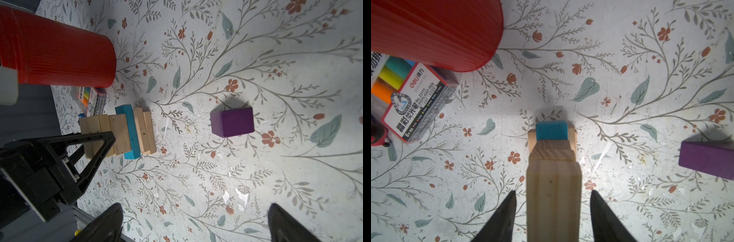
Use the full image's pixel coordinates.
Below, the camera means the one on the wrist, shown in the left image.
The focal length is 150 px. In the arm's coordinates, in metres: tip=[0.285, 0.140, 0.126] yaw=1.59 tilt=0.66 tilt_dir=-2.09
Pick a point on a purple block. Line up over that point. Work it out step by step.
Purple block: at (234, 122)
Spot straight below the gripper: (244, 157)
Offset right in the picture ~ -0.008 m
Offset up in the picture ~ 0.044 m
Picture right, in the arm's axes = (cos(yaw), sin(yaw)) = (cos(1.59), sin(1.59)) = (-0.019, 1.000)
Picture up, in the arm's axes = (-sin(yaw), cos(yaw)) = (-1.000, -0.019)
Move = offset right * picture right + offset up * picture up = -0.008 * (-0.019, 1.000) + 0.044 * (-1.000, -0.019) = (-0.044, -0.009) m
Goal = tip + move = (0.285, 0.140) + (-0.044, -0.009) = (0.241, 0.131) m
Distance to move = sqrt((-0.044)**2 + (-0.009)**2) = 0.045 m
Lined up before the move (within 0.02 m)? 0.045 >= 0.02, so no
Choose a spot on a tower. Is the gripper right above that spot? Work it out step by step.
Tower: at (142, 131)
Spot straight below the gripper: (244, 157)
Offset right in the picture ~ -0.172 m
Offset up in the picture ~ 0.020 m
Picture right, in the arm's axes = (cos(yaw), sin(yaw)) = (cos(1.59), sin(1.59)) = (-0.019, 1.000)
Picture up, in the arm's axes = (-sin(yaw), cos(yaw)) = (-1.000, -0.019)
Move = offset right * picture right + offset up * picture up = -0.172 * (-0.019, 1.000) + 0.020 * (-1.000, -0.019) = (-0.017, -0.172) m
Goal = tip + move = (0.285, 0.140) + (-0.017, -0.172) = (0.268, -0.032) m
Distance to move = sqrt((-0.017)**2 + (-0.172)**2) = 0.173 m
Lined up (within 0.02 m)? 0.173 >= 0.02, so no
